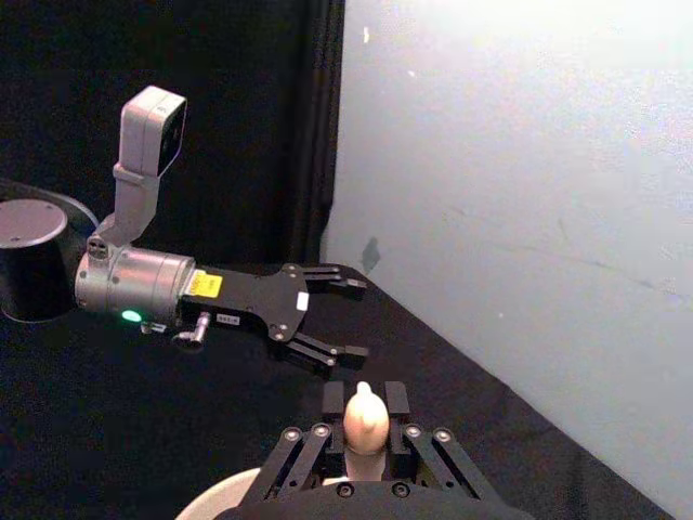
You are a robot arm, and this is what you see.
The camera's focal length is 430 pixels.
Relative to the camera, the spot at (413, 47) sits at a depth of 68.0 centimeters.
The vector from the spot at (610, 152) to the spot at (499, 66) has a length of 19.1 centimeters.
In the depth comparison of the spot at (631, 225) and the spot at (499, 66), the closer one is the spot at (631, 225).
